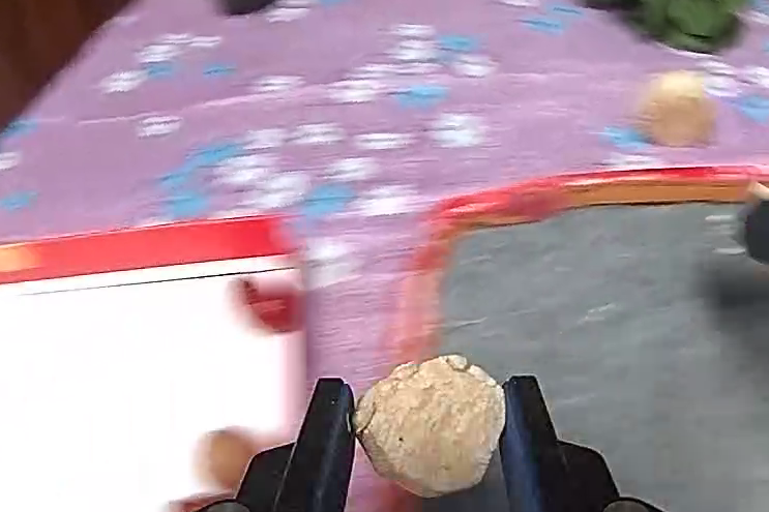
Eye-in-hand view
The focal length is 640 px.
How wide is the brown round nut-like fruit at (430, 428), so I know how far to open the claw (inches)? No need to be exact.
Roughly 1 inch
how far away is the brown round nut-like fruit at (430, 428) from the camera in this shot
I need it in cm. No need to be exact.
Roughly 11 centimetres
